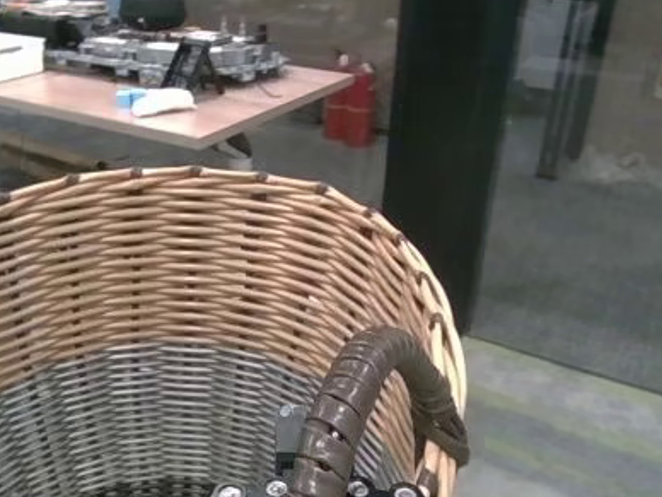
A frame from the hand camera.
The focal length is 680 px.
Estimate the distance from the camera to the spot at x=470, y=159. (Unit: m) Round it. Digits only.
1.8
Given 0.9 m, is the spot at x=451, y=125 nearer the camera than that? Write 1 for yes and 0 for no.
0
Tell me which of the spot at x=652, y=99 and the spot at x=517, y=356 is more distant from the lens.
spot at x=517, y=356
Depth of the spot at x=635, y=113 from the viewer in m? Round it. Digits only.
1.6
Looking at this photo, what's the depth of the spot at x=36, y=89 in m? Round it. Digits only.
1.6
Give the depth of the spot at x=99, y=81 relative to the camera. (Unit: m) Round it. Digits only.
1.7
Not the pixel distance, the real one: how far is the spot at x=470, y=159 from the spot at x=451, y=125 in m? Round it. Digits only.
0.1
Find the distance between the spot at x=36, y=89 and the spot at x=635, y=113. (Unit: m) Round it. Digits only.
1.4
